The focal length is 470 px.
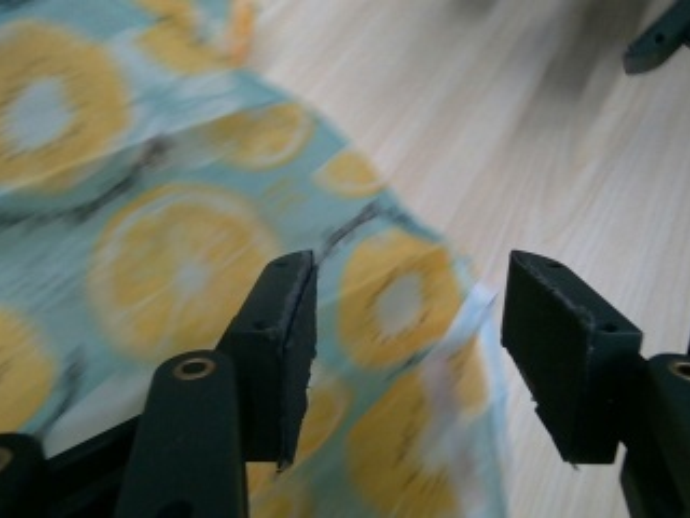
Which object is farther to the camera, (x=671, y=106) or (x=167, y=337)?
(x=671, y=106)

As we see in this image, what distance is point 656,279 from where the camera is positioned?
190 mm

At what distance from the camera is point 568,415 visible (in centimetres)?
7.6

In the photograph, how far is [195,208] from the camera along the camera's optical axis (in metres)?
0.170

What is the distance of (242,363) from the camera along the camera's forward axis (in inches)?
2.91

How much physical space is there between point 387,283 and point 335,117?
0.266ft

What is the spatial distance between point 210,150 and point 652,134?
20.7 cm

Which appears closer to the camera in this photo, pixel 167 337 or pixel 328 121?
pixel 167 337

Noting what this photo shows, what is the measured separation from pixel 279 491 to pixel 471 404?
2.69 inches

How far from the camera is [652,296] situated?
0.612 ft

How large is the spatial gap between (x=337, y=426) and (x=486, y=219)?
0.103 meters

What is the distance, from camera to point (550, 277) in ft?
0.292

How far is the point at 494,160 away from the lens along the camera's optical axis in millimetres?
203

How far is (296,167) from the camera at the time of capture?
18.2 centimetres

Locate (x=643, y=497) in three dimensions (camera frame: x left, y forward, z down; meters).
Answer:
(-0.042, 0.063, 0.034)

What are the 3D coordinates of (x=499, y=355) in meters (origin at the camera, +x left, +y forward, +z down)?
(-0.056, 0.168, 0.035)

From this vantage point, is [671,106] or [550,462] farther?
[671,106]

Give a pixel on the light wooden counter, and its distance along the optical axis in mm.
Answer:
(561, 152), 210 mm
